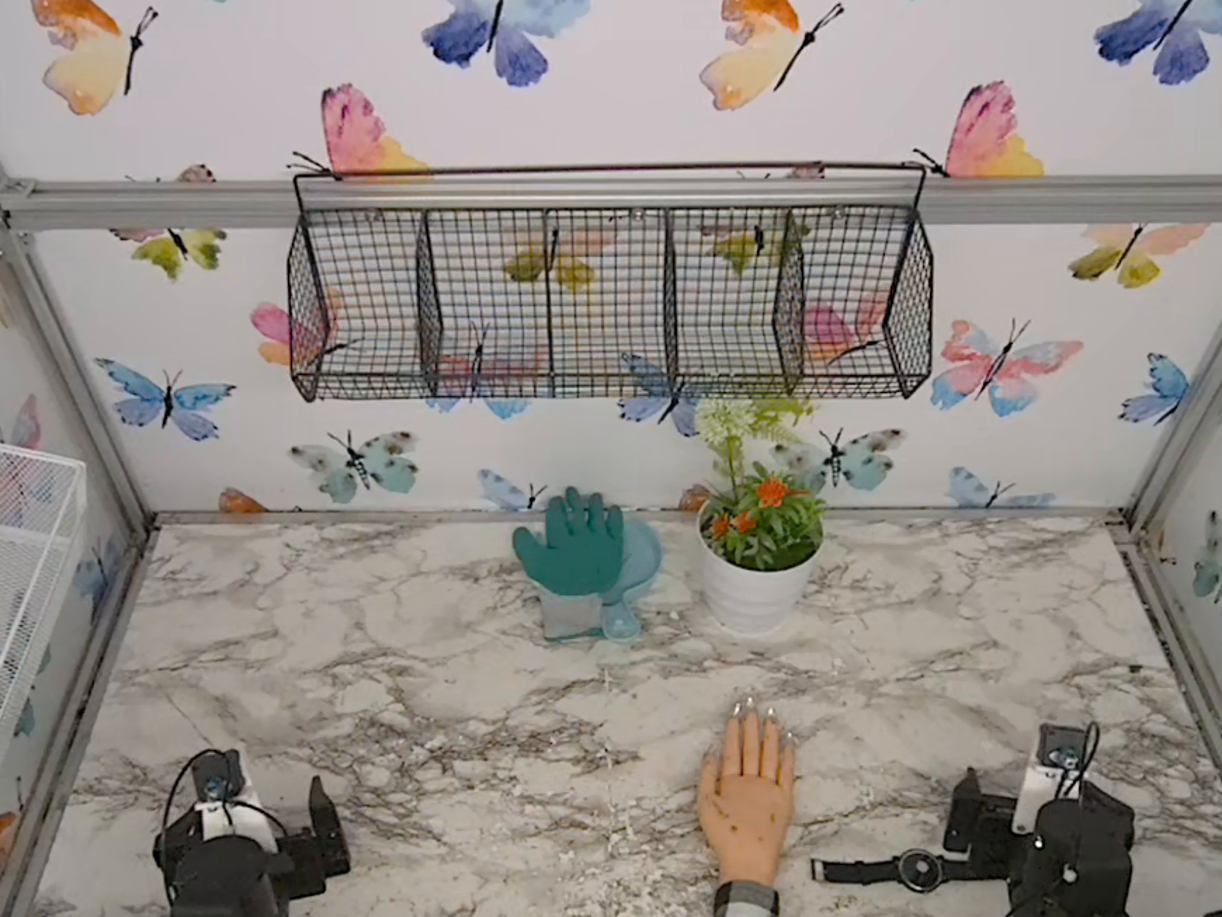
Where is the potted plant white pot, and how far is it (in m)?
(760, 539), 1.027 m
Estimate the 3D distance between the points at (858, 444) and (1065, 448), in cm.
22.6
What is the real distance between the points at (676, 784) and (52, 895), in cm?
57.2
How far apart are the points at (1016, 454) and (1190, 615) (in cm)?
27.3
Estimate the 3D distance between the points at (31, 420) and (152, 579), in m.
0.208
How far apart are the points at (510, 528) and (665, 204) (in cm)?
41.0
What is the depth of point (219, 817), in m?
0.772
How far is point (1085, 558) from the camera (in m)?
1.208
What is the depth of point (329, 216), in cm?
94.2
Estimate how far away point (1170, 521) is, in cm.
123.1
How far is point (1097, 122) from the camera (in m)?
0.911
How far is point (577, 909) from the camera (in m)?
0.935
